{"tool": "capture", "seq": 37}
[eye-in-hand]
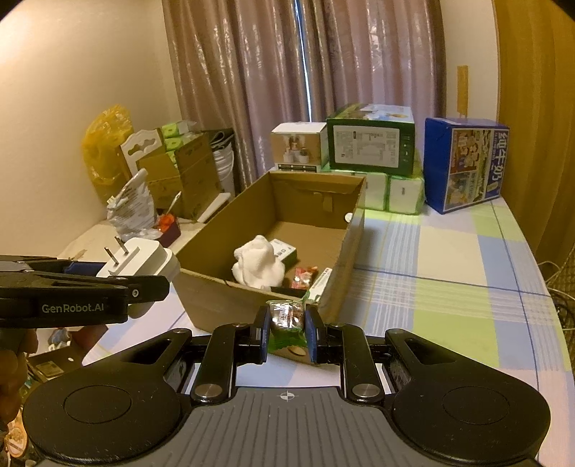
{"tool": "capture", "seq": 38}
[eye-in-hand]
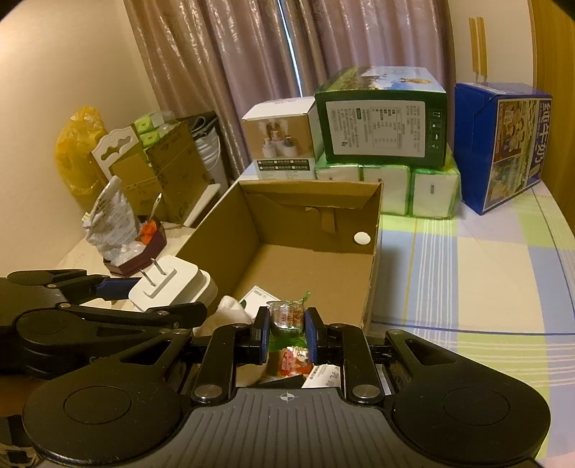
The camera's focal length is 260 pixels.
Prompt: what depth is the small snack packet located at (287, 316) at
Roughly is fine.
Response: Approximately 128mm.

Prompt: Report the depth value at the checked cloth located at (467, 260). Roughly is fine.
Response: The depth is 351mm.

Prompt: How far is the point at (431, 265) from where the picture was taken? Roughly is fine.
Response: Roughly 363mm.

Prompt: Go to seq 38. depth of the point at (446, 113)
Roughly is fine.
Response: About 303mm.

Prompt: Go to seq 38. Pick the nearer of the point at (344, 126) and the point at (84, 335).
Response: Should be the point at (84, 335).

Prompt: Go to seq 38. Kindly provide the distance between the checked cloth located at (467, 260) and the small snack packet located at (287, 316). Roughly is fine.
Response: The distance is about 358mm.

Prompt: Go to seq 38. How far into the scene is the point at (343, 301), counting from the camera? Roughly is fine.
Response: Roughly 357mm from the viewpoint.

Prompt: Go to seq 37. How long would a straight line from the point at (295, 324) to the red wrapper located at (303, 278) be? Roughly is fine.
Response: It's about 338mm.

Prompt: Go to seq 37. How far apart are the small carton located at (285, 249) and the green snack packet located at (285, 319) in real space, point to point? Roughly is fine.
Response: Around 377mm.

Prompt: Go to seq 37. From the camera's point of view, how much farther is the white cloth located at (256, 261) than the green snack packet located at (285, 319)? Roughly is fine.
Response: Close to 292mm.

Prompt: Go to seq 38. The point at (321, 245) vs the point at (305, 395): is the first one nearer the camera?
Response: no

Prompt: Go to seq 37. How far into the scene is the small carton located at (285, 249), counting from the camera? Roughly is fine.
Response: Close to 501mm.

